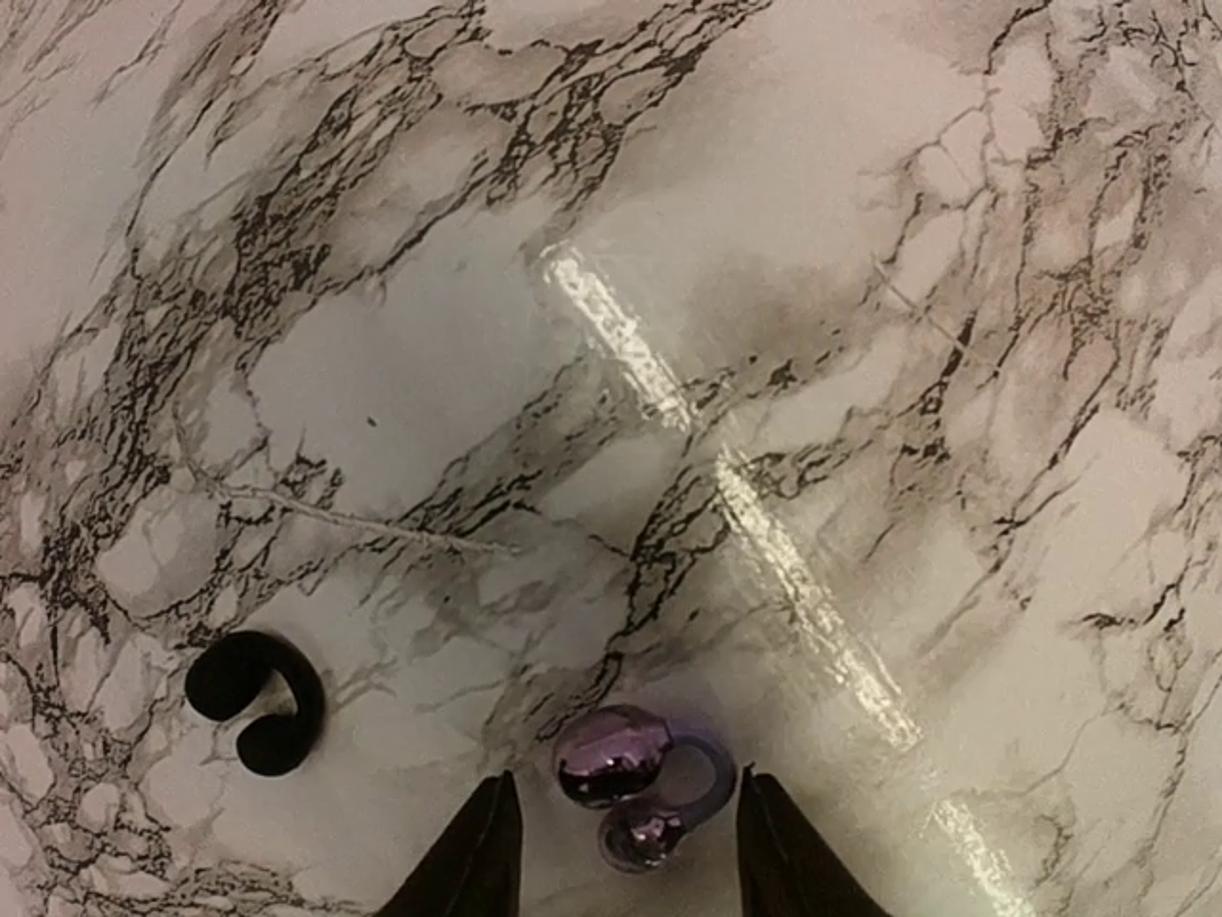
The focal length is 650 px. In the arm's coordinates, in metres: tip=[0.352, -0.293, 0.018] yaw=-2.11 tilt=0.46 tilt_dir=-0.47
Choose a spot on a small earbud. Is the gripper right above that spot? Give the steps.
Small earbud: at (608, 759)
Going straight down, the gripper lands at: (628, 807)
Error right in the image ~ -0.002 m
Error up in the image ~ 0.011 m
Image right, in the arm's axes = (cos(yaw), sin(yaw)) = (cos(-2.11), sin(-2.11)) = (-0.513, -0.858)
Image up, in the arm's axes = (-sin(yaw), cos(yaw)) = (0.858, -0.513)
Move = error right * image right + error up * image up = -0.002 * (-0.513, -0.858) + 0.011 * (0.858, -0.513) = (0.010, -0.004) m
Target = tip + move = (0.352, -0.293) + (0.010, -0.004) = (0.362, -0.297) m
Distance to move = sqrt(0.010**2 + (-0.004)**2) = 0.011 m
Lined up (within 0.02 m)? 0.011 < 0.02, so yes
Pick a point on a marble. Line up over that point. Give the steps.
Marble: at (732, 363)
Going straight down, the gripper lands at: (628, 807)
Error right in the image ~ 0.018 m
Error up in the image ~ 0.070 m
Image right, in the arm's axes = (cos(yaw), sin(yaw)) = (cos(-2.11), sin(-2.11)) = (-0.513, -0.858)
Image up, in the arm's axes = (-sin(yaw), cos(yaw)) = (0.858, -0.513)
Move = error right * image right + error up * image up = 0.018 * (-0.513, -0.858) + 0.070 * (0.858, -0.513) = (0.051, -0.051) m
Target = tip + move = (0.352, -0.293) + (0.051, -0.051) = (0.403, -0.344) m
Distance to move = sqrt(0.051**2 + (-0.051)**2) = 0.072 m
Lined up before moving (within 0.02 m)? 0.072 >= 0.02, so no
